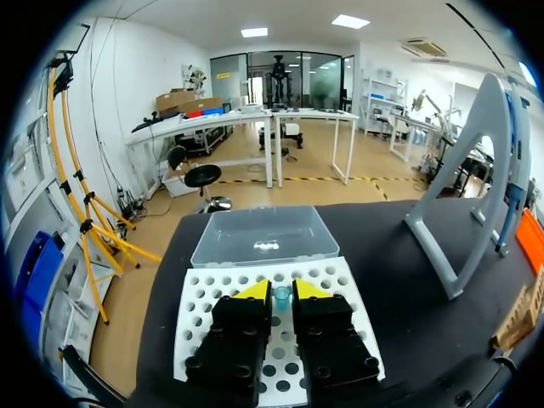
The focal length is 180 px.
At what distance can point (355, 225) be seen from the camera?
259 millimetres

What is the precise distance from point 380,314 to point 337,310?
0.121m

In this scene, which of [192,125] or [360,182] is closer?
[192,125]

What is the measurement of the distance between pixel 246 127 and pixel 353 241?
4511mm

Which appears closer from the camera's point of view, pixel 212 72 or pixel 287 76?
pixel 287 76

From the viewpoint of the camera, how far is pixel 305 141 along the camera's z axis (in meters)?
3.052

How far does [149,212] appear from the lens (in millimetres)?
1538

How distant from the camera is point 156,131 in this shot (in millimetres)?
1284

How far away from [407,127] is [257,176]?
356.0 centimetres

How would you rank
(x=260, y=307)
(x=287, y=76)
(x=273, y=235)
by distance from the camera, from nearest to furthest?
(x=260, y=307) → (x=273, y=235) → (x=287, y=76)

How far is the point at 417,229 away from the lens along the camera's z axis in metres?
0.228

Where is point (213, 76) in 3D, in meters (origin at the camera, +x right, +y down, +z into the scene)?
(-2.033, -4.114, 4.028)

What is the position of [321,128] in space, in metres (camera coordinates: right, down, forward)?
(0.965, -2.000, 3.890)

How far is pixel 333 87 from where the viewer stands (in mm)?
4403

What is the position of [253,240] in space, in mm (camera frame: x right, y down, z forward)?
(-33, 33, 217)

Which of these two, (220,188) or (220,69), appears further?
(220,69)

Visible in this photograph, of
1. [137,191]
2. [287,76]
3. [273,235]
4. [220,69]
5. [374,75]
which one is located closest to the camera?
[273,235]

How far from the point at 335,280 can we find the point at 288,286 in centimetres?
3.4

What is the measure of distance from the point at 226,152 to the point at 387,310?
299.4cm

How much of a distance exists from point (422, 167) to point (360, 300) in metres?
3.106

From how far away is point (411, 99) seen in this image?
10.145 feet

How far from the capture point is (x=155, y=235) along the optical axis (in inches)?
50.50

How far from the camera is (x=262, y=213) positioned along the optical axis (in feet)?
0.754
